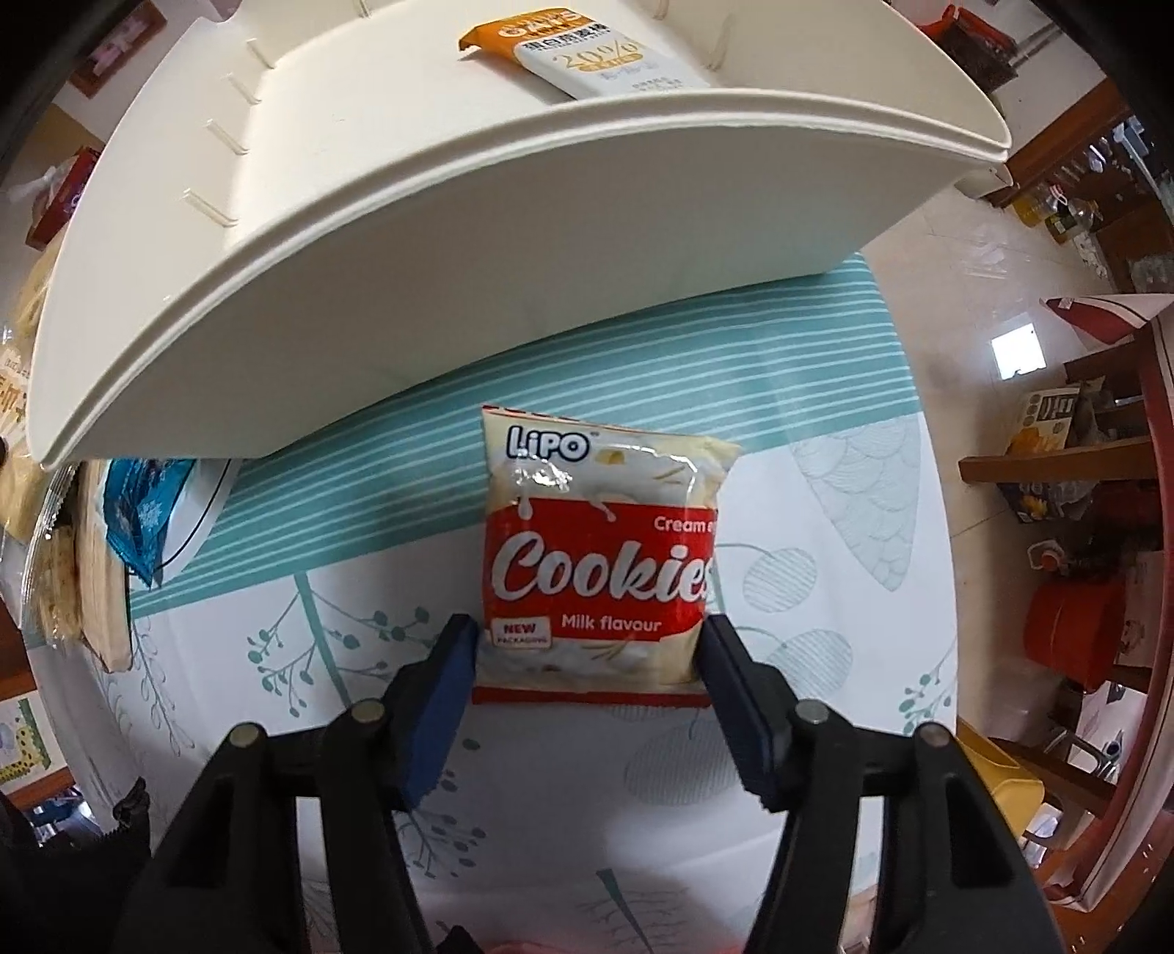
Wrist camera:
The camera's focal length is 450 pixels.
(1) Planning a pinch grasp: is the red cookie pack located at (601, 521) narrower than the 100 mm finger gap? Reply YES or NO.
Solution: YES
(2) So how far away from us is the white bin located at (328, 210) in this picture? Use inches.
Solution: About 1.6 in
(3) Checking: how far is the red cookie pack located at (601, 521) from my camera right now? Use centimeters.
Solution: About 11.1 cm
